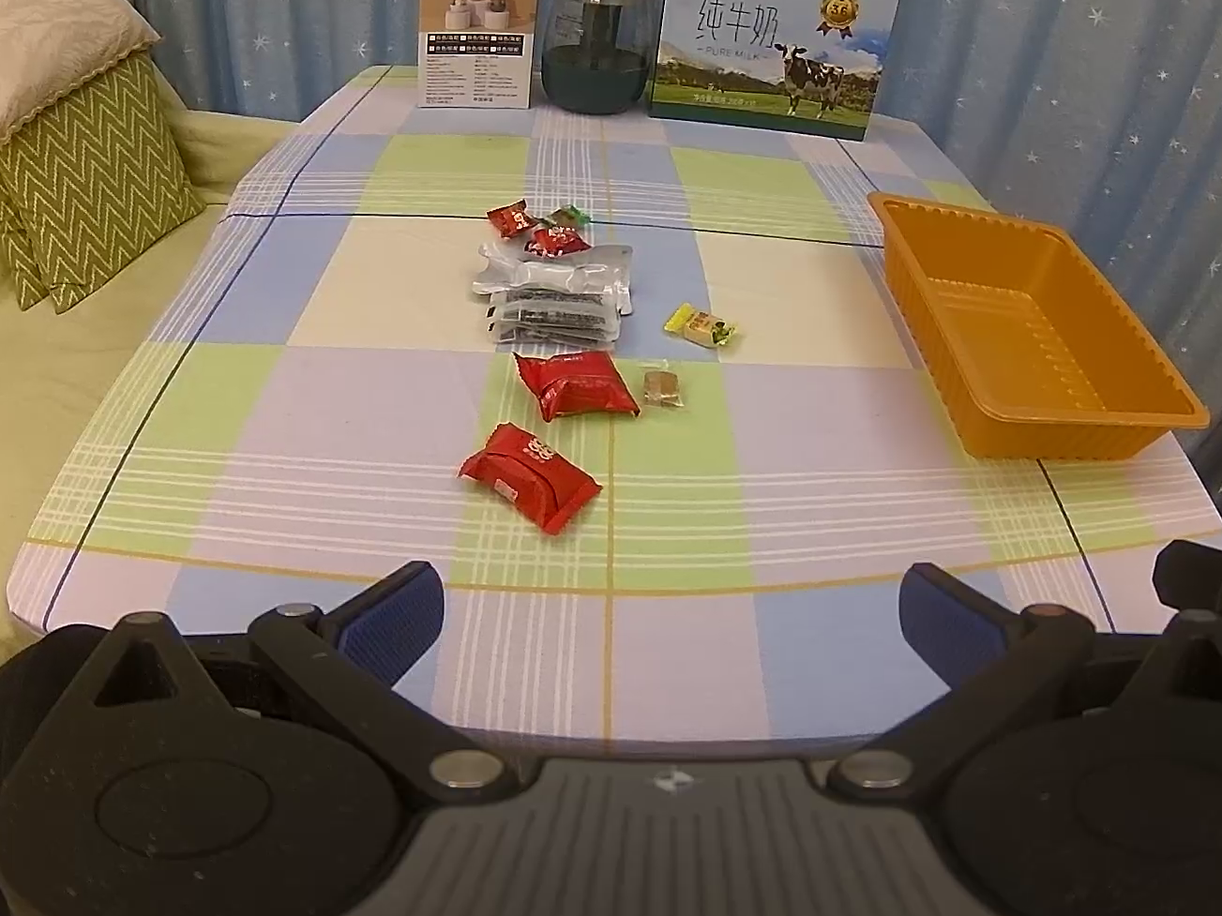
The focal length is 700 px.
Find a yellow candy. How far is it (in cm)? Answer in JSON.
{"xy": [702, 326], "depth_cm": 47.6}
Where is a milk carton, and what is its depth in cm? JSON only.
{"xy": [771, 59], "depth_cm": 74.3}
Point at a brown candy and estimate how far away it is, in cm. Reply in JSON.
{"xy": [663, 387], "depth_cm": 42.6}
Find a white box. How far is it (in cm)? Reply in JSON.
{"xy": [480, 31], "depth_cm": 68.2}
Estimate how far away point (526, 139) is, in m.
0.684
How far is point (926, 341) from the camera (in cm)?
48.6
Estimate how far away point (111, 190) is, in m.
0.894
